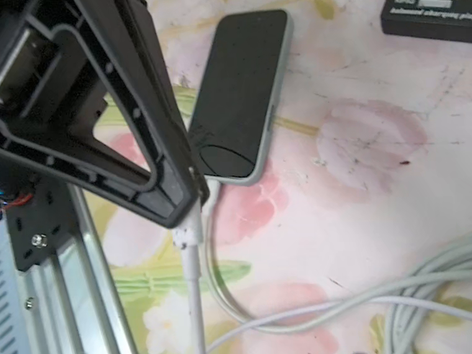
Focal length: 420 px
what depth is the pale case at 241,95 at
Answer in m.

0.348 m

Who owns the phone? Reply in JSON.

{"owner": null, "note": "can't tell from the photo"}

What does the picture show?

A phone in a pale case lies on a floral-patterned surface beside white cables, with a black gripper part and metal framing at the left and part of a black object at the top right.

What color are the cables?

White

